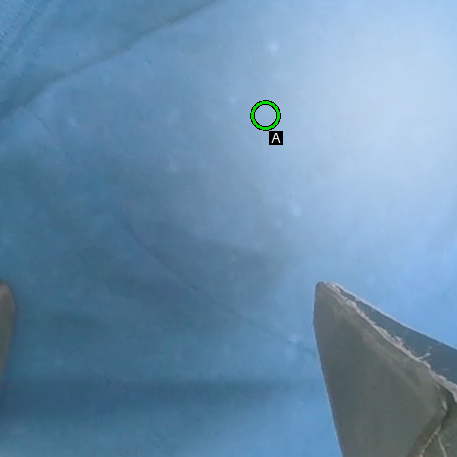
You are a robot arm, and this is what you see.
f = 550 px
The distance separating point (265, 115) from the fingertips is 2.3 inches.
